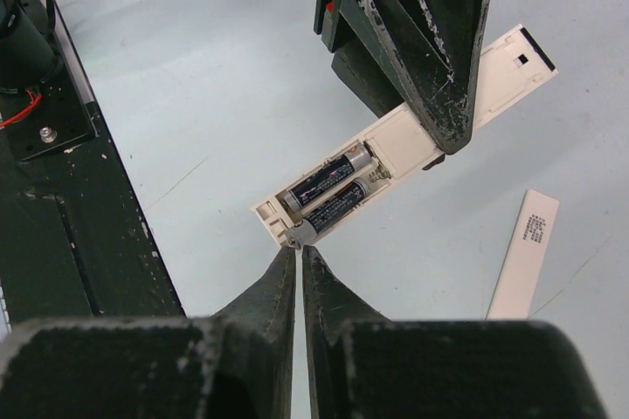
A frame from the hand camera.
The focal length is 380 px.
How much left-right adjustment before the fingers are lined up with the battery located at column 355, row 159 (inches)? 1.0 to the right
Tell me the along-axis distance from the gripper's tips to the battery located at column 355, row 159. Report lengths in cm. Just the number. 3.9
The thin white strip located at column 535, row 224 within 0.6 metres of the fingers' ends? Yes
